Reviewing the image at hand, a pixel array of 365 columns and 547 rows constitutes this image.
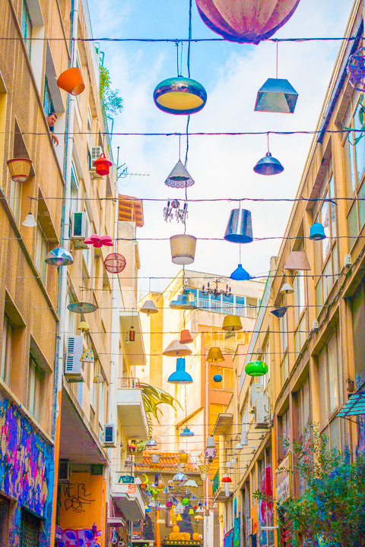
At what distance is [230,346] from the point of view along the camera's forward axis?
4878 cm

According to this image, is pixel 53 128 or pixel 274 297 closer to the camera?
pixel 53 128

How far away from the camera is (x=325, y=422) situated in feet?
46.3

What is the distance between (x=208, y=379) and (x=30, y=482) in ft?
117

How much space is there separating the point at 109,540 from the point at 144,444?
30.3 ft

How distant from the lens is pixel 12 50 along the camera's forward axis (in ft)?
30.6

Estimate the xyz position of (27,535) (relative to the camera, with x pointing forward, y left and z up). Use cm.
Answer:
(1062, 235, -399)

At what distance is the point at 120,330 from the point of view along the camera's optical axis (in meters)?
27.0

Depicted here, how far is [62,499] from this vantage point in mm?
19656

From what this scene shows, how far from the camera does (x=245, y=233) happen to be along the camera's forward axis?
37.7 ft

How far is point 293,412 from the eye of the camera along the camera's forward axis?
1802cm

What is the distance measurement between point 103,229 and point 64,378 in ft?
31.5

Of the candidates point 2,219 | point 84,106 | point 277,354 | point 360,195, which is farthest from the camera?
point 277,354

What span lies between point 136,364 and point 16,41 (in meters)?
24.9

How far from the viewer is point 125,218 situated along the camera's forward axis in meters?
35.0

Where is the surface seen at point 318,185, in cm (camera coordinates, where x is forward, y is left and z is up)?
(1562, -305, 196)

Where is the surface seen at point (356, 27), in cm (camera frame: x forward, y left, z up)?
(1159, -288, 408)

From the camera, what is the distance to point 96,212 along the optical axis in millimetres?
20125

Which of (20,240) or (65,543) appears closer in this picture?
(20,240)

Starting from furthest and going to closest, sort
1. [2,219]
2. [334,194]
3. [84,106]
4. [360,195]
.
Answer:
1. [84,106]
2. [334,194]
3. [360,195]
4. [2,219]

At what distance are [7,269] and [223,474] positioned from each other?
3219cm

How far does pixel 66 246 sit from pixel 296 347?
7.45 m

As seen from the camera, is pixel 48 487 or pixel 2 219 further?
pixel 48 487
